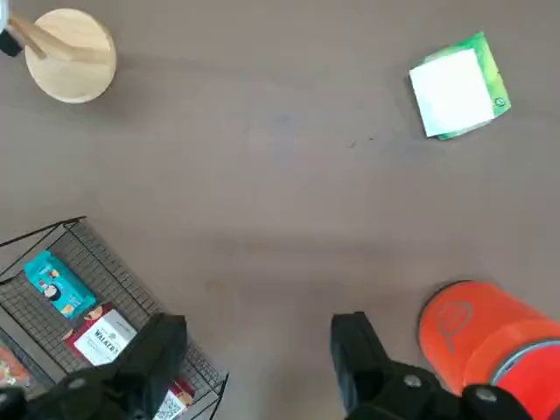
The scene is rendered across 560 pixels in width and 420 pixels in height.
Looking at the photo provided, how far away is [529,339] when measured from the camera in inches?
16.23

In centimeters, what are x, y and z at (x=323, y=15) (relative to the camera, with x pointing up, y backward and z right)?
(32.9, -55.8, 6.7)

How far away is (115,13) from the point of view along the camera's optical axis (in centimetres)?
56.3

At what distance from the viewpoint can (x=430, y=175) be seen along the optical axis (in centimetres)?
58.5

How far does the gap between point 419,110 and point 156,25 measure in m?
0.47

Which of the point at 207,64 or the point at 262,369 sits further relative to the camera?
the point at 262,369

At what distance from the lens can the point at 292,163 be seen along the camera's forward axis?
58.7 centimetres

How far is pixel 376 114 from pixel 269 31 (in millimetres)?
228

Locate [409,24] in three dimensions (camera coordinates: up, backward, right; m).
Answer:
(0.314, -0.557, 0.210)

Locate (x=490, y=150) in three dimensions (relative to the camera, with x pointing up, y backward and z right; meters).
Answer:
(0.110, -0.578, 0.358)

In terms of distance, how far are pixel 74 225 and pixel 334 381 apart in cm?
55.8

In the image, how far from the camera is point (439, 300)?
0.58 meters

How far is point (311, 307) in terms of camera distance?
2.021ft

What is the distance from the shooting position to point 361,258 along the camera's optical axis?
60.3 centimetres

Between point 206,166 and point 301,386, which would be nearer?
point 206,166

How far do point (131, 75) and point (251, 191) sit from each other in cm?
28.4

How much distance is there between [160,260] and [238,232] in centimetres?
15.2

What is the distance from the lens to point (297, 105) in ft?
1.89

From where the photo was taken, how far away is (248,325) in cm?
62.3

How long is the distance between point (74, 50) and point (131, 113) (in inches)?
5.19
